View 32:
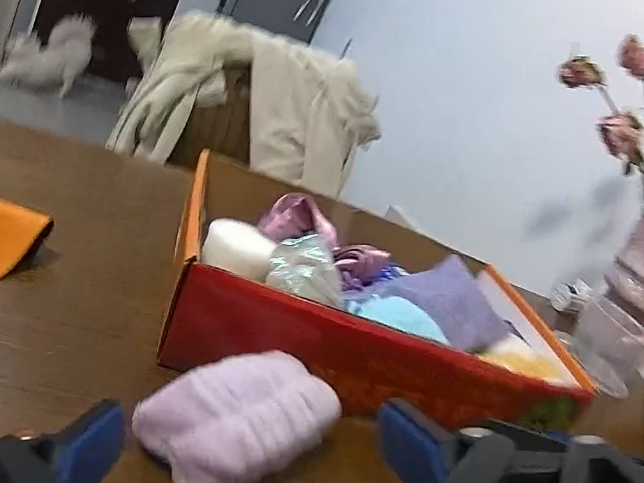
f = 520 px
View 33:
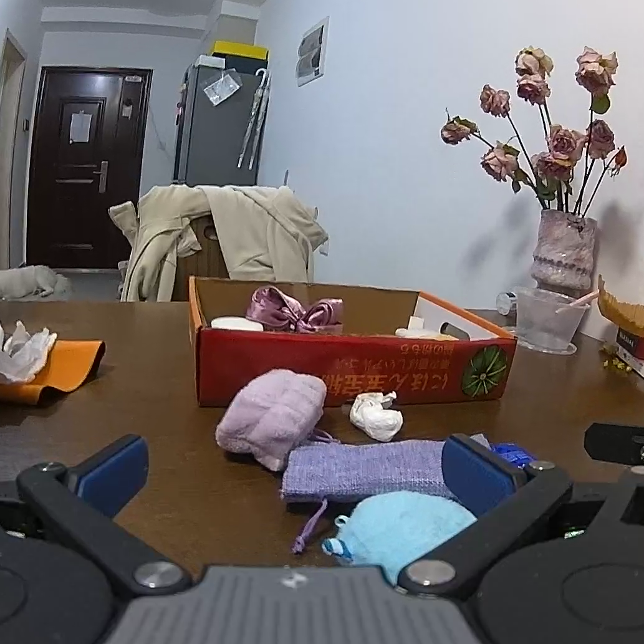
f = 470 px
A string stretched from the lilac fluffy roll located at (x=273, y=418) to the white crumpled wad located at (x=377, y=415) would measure 105 mm.
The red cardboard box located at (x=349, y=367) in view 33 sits 413 mm from the camera.
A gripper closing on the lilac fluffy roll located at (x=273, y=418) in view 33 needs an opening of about 59 mm.
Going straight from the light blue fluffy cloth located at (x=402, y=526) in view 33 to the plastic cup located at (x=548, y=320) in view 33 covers 615 mm.
